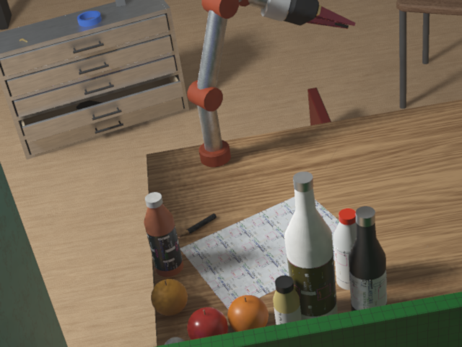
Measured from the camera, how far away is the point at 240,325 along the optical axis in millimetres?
1320

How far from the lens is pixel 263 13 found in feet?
6.12

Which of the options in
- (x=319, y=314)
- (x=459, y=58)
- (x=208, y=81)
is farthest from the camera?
(x=459, y=58)

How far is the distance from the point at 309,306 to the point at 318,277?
0.216 ft

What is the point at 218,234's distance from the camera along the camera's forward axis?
62.30 inches

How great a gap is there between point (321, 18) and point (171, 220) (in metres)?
0.71

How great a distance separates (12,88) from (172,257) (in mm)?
1841

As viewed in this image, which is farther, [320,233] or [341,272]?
[341,272]

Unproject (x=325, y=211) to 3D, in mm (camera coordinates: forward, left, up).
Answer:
(1598, -192, -77)

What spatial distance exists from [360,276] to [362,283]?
0.01m

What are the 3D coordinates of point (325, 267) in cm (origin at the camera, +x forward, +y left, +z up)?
(126.3, -15.2, -15.0)

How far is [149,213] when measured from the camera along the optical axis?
4.694ft

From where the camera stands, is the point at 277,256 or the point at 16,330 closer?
the point at 277,256

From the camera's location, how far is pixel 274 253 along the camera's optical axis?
4.973ft

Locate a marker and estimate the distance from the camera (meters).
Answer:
(199, 225), 1.599 meters

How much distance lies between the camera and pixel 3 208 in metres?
1.79

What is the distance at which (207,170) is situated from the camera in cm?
176.8

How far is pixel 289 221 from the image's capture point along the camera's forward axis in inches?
62.48
